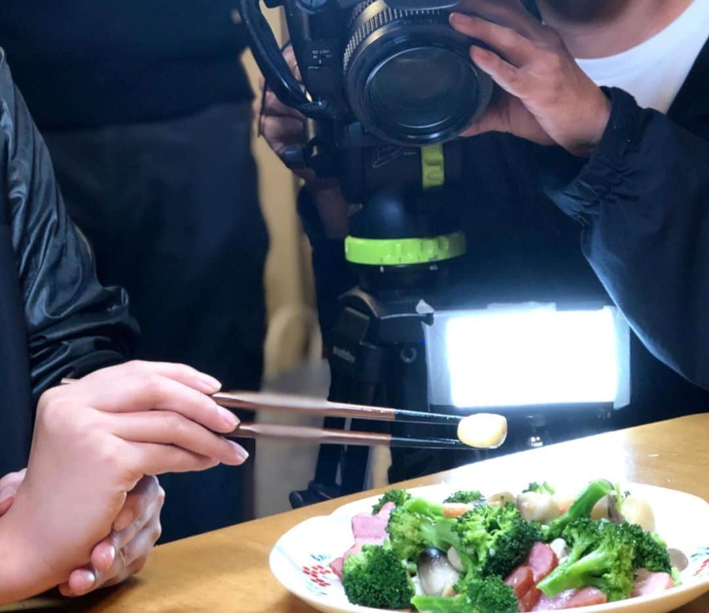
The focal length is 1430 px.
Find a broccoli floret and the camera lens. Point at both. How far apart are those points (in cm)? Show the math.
Broccoli floret: pixel (595, 561), depth ≈ 66.7 cm
Camera lens: pixel (422, 90), depth ≈ 96.6 cm
Difference in the image plane ≈ 27.4 cm
Depth difference = 96.6 - 66.7 = 29.9 cm
Total distance = √(difference in the image plane² + depth difference²) = √(27.4² + 29.9²) = 40.6 cm
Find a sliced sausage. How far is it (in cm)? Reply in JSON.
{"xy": [572, 600], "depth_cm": 66.5}
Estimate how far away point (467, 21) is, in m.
0.930
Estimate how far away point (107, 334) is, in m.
1.102
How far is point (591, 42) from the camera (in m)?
1.238
